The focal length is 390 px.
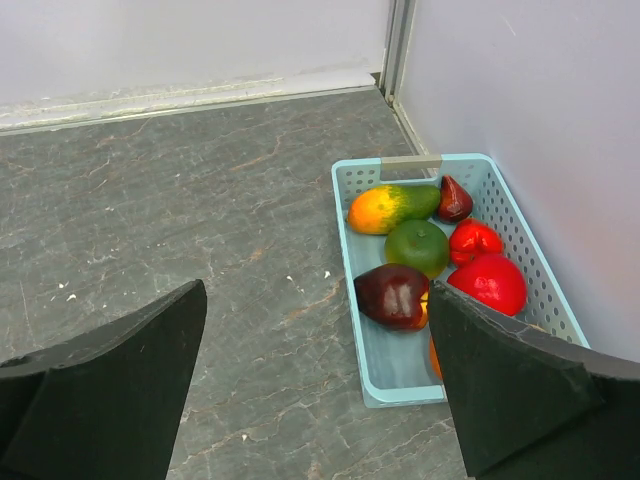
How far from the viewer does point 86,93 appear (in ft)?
2.232

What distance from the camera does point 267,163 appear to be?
24.14 inches

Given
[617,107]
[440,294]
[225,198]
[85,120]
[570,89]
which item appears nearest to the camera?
[440,294]

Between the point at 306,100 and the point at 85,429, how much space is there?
704 millimetres

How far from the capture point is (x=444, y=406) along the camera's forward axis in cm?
39.8

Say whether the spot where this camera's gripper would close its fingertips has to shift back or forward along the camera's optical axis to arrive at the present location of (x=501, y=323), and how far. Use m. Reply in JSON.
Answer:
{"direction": "back", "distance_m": 0.050}

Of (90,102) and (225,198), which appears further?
(90,102)

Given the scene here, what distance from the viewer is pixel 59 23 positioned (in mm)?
589

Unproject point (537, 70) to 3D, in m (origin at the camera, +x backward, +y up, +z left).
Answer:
(-0.403, 0.178, -0.227)

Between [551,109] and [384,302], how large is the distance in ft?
0.852

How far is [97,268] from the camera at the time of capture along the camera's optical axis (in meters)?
0.499

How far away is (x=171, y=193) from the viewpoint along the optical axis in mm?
575

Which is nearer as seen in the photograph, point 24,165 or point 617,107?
point 617,107

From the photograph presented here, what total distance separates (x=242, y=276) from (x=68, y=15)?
1.592 ft

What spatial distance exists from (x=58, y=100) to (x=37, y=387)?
0.791 metres

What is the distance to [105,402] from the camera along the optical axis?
0.263 feet

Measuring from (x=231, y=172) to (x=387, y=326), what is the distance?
34.4 centimetres

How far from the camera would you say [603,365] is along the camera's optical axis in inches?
2.76

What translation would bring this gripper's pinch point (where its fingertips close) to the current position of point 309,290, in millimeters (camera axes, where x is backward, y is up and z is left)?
(-330, -43, 11)

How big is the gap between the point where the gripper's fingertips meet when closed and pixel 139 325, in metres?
0.068

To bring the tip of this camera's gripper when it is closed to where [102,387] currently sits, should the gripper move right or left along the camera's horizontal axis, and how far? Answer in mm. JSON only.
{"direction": "left", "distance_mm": 42}

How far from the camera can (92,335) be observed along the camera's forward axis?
92mm

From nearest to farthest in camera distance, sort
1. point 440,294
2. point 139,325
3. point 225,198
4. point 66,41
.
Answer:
point 139,325 → point 440,294 → point 225,198 → point 66,41

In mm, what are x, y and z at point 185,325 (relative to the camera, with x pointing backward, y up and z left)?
(-127, -27, 44)

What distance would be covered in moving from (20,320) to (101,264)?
0.346 feet

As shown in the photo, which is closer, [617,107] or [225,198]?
[617,107]

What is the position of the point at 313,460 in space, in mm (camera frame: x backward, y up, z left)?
(-370, -209, 6)
